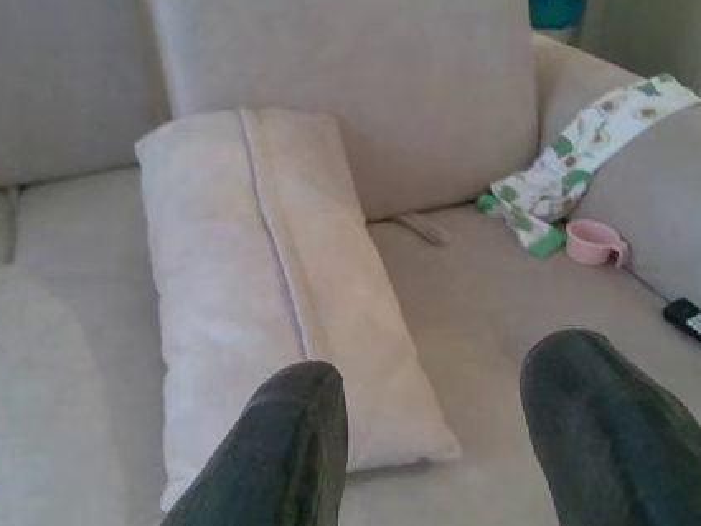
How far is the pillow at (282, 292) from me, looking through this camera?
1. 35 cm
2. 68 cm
2. 68 cm
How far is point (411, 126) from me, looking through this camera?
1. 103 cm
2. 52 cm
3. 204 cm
1. 103 cm
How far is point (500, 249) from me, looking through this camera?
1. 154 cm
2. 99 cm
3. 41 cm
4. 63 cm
2. 99 cm
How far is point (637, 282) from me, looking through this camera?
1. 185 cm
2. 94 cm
2. 94 cm
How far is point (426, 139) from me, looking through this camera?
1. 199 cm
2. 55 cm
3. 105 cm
3. 105 cm
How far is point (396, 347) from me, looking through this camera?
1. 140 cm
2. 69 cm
2. 69 cm
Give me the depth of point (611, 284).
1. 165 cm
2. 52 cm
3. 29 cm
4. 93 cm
4. 93 cm
